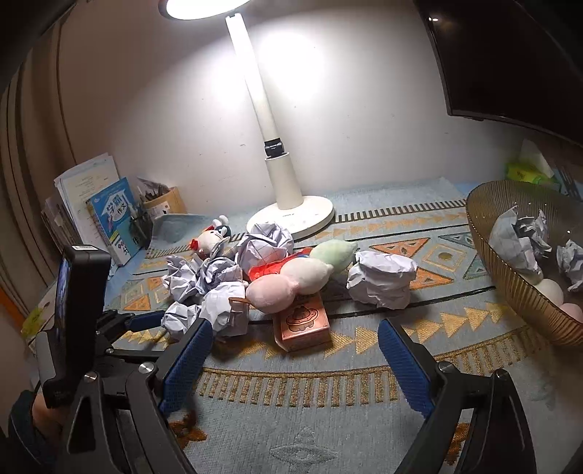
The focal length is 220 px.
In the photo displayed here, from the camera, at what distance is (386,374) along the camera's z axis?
0.142 metres

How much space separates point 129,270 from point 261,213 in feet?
1.179

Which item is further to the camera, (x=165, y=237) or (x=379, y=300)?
(x=165, y=237)

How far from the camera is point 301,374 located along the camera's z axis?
0.163 metres

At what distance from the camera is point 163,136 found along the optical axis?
16.51 inches

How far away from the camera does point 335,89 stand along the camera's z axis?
0.331 meters

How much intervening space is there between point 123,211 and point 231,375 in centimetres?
56.6

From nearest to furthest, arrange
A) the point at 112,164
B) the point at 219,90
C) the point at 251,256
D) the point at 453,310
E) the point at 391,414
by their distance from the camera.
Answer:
the point at 391,414 < the point at 453,310 < the point at 251,256 < the point at 219,90 < the point at 112,164

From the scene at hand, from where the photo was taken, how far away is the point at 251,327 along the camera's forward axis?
0.218m

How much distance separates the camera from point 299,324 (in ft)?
0.599

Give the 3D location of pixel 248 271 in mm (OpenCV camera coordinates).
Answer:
(-53, 15, 260)

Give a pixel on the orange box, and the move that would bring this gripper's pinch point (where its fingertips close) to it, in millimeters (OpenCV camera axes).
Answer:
(302, 321), offset (6, 16, 56)

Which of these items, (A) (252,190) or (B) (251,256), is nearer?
(B) (251,256)

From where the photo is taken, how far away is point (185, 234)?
0.486 metres

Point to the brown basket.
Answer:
[510, 284]

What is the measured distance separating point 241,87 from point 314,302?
1.402ft

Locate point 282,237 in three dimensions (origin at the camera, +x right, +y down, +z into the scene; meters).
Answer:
(-0.015, -0.028, 0.297)

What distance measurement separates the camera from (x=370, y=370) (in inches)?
5.87

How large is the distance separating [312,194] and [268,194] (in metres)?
0.096
